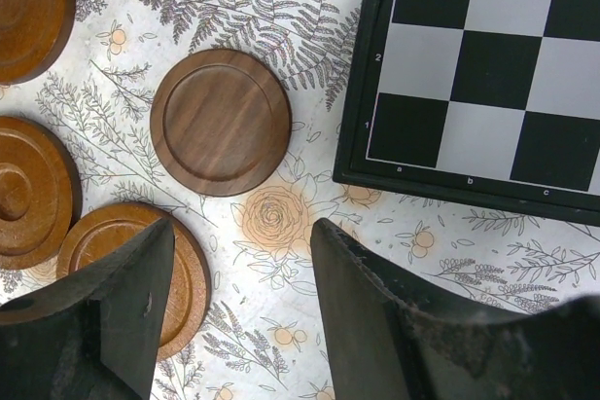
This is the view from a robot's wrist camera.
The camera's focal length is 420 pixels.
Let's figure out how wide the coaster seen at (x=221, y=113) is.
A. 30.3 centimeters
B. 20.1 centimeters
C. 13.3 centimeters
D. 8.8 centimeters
D
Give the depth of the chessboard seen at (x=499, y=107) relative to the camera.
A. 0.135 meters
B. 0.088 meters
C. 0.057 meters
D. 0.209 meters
D
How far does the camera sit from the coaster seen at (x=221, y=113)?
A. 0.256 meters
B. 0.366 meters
A
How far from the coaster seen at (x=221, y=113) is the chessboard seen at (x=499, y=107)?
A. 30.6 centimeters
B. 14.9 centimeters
B
